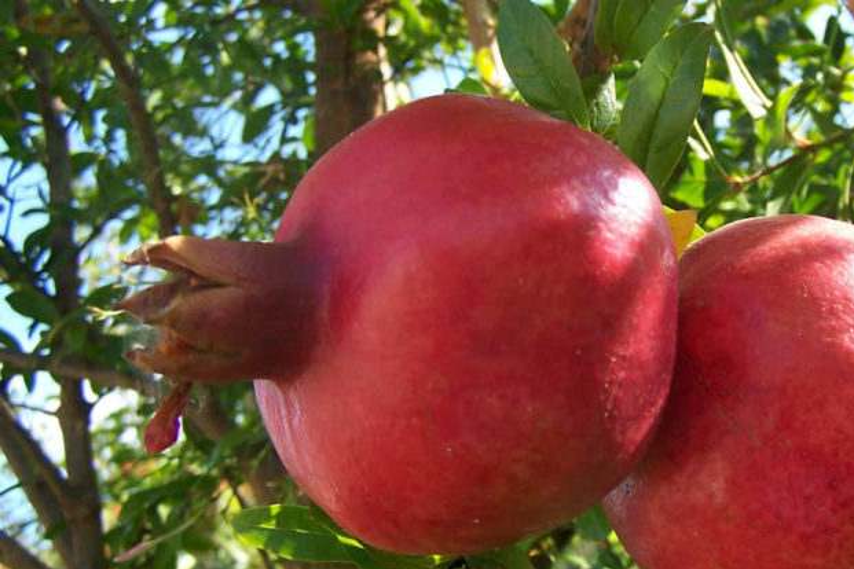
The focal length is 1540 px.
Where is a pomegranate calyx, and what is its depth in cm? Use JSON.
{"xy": [220, 316], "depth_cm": 30.1}
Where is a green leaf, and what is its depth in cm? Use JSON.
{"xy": [664, 102], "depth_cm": 36.6}
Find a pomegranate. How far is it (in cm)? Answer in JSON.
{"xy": [439, 325], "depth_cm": 29.1}
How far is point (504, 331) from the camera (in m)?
0.293
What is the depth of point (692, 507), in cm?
33.2
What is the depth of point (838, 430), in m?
0.317
